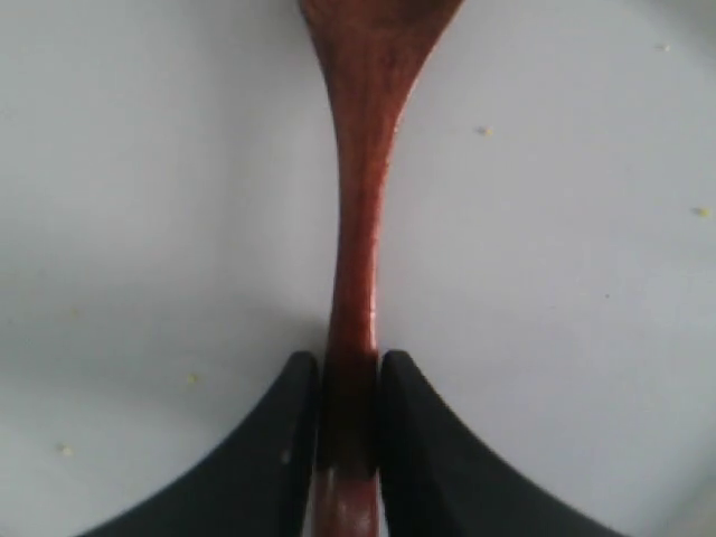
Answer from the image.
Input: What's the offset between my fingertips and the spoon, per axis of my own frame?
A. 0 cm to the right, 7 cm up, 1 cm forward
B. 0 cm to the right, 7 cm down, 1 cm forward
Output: A
